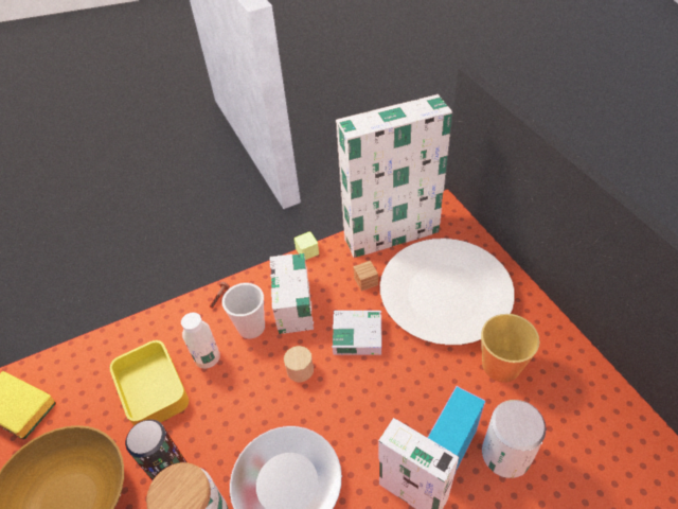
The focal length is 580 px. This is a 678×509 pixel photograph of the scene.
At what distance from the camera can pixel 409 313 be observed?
103.5 cm

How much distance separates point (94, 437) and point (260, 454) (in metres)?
0.252

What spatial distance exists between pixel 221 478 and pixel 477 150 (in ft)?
2.377

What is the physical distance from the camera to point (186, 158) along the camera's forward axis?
2.532 meters

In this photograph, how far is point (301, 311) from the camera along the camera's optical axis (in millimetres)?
989

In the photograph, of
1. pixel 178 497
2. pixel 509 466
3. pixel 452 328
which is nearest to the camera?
pixel 178 497

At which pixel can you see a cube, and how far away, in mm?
[306, 245], 1123 mm

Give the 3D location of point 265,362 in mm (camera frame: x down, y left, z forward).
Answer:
(185, 126, 997)

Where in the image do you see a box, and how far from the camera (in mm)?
(415,467), 715 mm

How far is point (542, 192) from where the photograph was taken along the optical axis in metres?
0.950

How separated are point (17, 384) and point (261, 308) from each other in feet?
1.362

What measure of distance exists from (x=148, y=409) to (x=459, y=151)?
0.745 m

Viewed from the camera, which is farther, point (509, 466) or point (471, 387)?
point (471, 387)

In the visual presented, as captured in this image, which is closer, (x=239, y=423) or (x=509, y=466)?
(x=509, y=466)

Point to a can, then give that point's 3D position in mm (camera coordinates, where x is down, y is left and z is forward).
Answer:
(153, 448), at (255, 245, 768)

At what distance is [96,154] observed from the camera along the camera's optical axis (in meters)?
2.584

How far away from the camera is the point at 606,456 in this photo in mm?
854

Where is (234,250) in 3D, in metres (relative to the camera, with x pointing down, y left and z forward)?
(-0.014, 0.388, 2.162)

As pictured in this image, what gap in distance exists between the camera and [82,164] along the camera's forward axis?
2541 mm

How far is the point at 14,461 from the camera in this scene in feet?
2.830
